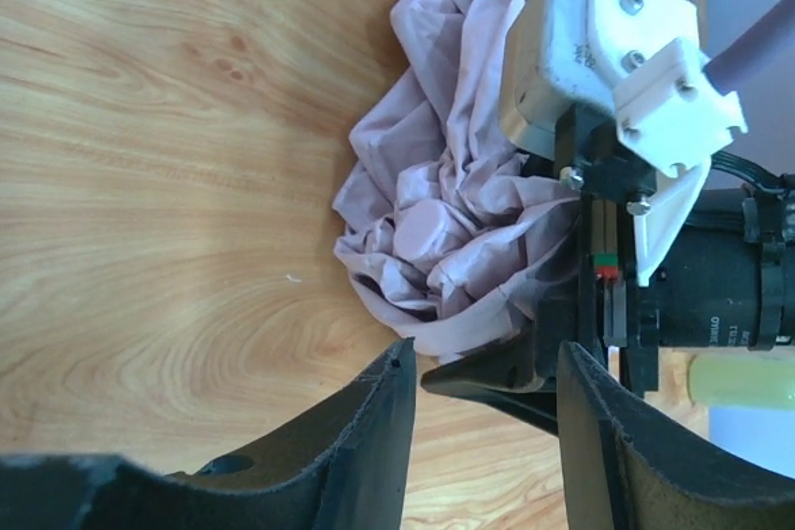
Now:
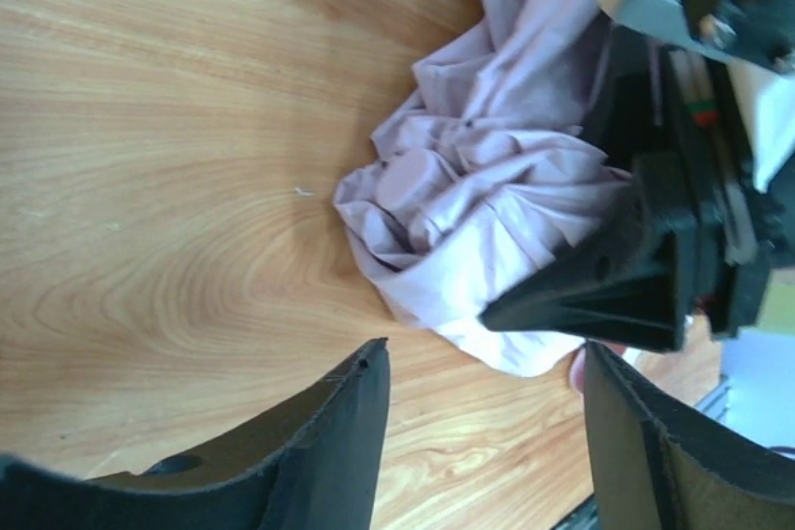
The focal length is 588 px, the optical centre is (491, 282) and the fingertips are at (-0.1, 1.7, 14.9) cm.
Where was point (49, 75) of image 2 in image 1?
[88, 189]
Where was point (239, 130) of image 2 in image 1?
[238, 228]
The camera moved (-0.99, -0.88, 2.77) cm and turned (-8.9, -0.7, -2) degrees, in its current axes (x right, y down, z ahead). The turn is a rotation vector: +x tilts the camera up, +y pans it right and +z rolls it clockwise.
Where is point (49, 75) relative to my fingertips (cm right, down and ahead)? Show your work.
Match in image 1: (88, 189)
Lens distortion: small
Without the rotation = (88, 189) rotated by (8.9, 0.7, 2) degrees = (88, 79)
Disparity in x = 88 - 49 = 39 px
Pixels from centre = 88 - 491 = -403 px
Depth = (focal length * move right - pixels from centre * move ahead) / disparity = (588 * (-0.99) - (-403) * 2.77) / 39 = (-582.12 - (-1116.31)) / 39 = 534.19 / 39 = 13.7 cm
Right of the camera = (x - centre x) * depth / focal length = (49 - 491) * 13.7 / 588 = -10.3 cm
Down from the camera = (y - centre y) * depth / focal length = (75 - 282) * 13.7 / 588 = -4.8 cm
Offset = (right, down, depth) - fingertips = (-10.3, -4.8, 13.7) - (-0.1, 1.7, 14.9) = (-10.2, -6.5, -1.2) cm
Between the fingers? no
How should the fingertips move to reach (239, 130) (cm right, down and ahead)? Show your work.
Match in image 1: (238, 228)
Lens distortion: small
Without the rotation = (238, 228) rotated by (8.9, 0.7, 2) degrees = (243, 125)
Disparity in y = 125 - 130 = -5 px, too small to triangulate
Depth by eye: about 17.0 cm
Right of the camera = (x - centre x) * depth / focal length = (239 - 491) * 17.0 / 588 = -7.3 cm
Down from the camera = (y - centre y) * depth / focal length = (130 - 282) * 17.0 / 588 = -4.4 cm
Offset = (right, down, depth) - fingertips = (-7.3, -4.4, 17.0) - (-0.1, 1.7, 14.9) = (-7.2, -6.1, 2.1) cm
Between the fingers? no
